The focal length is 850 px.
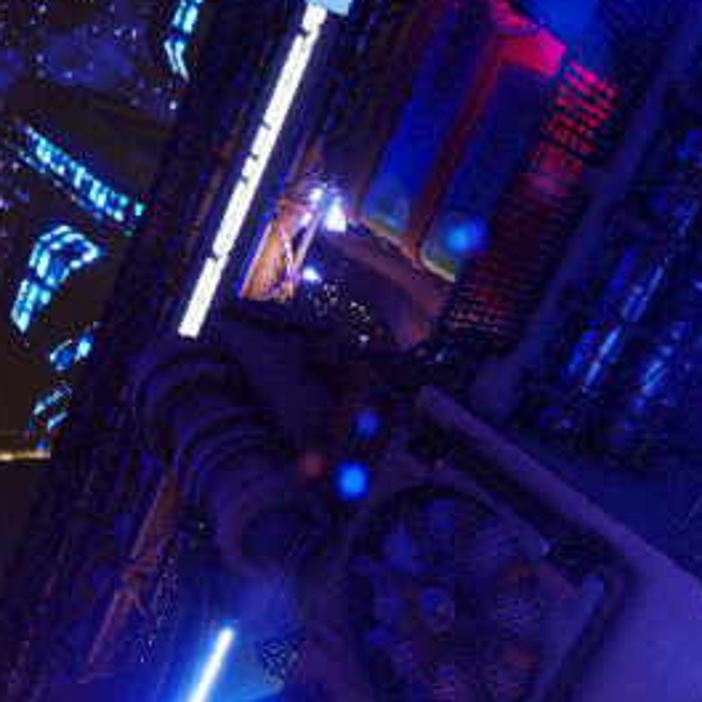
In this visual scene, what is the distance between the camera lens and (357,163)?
44.2m

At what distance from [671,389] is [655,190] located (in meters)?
3.45

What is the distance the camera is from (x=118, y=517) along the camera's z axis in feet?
173

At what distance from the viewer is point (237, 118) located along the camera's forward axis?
158ft

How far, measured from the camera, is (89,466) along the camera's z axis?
179 feet

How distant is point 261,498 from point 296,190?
2915 centimetres

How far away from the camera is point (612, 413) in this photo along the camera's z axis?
14.4 m

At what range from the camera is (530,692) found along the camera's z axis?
12159mm

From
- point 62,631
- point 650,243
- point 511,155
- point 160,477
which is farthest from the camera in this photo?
point 62,631

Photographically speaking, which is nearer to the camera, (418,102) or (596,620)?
(596,620)

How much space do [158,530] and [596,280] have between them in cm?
4334

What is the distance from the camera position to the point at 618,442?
48.6ft

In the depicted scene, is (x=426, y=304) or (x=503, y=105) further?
(x=426, y=304)

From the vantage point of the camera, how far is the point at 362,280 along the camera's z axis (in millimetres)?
57383

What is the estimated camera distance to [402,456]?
44.0 feet

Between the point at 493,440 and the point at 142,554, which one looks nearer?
the point at 493,440

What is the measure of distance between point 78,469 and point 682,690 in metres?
45.8

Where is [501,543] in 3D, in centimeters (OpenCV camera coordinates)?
(232, 290, 1274)

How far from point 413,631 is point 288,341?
54.2ft

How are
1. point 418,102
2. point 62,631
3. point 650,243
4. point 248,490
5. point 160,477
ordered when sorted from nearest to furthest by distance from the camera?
1. point 650,243
2. point 248,490
3. point 418,102
4. point 160,477
5. point 62,631

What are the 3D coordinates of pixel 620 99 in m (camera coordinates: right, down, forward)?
(4.25, -3.92, 12.92)

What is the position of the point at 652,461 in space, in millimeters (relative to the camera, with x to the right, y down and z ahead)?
(5515, 1982, 15035)

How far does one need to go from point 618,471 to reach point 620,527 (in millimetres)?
2668
